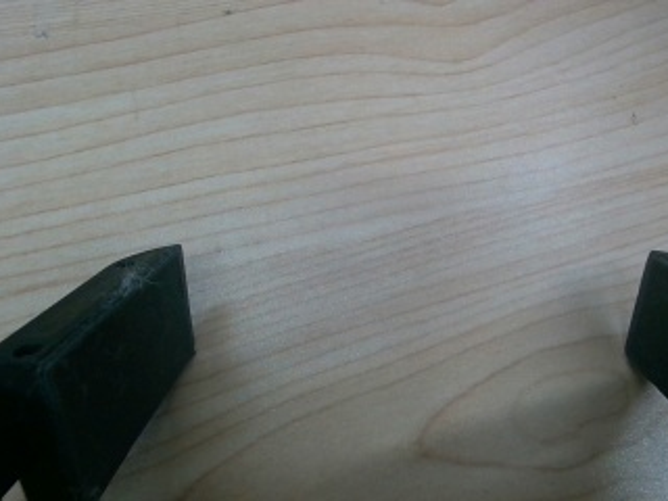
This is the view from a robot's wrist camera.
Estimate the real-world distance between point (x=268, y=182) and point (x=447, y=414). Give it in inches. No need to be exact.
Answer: About 3 inches
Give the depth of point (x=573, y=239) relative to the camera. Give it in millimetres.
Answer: About 104 millimetres
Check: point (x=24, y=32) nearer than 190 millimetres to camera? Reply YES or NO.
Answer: YES
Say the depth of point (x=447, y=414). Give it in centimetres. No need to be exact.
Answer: About 9 centimetres
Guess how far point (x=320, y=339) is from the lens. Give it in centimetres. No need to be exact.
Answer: About 10 centimetres
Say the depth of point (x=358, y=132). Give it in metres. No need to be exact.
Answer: About 0.12 metres
